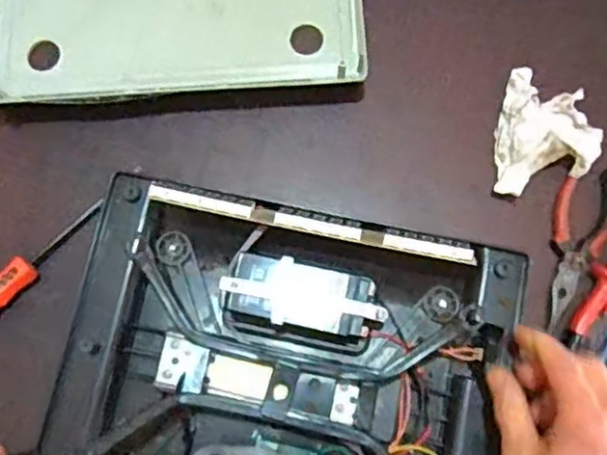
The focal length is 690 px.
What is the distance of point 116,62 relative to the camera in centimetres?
61.1

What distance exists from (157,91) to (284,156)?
0.423 feet

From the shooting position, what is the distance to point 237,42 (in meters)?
0.62

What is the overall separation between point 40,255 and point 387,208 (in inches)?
11.82

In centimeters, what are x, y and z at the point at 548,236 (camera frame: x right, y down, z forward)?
(20.5, 0.6, 58.1)

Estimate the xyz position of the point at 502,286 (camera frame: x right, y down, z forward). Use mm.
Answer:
(152, 44, 532)

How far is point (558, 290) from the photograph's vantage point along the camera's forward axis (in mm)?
570

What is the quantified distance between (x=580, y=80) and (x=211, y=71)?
0.33m

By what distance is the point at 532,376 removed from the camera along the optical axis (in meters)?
0.49

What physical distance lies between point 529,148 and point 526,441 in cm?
25.2

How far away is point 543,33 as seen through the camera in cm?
61.4

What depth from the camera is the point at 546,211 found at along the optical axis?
0.58 m

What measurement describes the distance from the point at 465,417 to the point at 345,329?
112 millimetres

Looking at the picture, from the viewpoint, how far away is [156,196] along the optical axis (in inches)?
20.01

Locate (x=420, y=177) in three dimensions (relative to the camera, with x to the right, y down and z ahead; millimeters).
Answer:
(102, -45, 598)

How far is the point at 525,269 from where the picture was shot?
52.7 centimetres

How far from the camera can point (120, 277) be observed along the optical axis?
536 millimetres
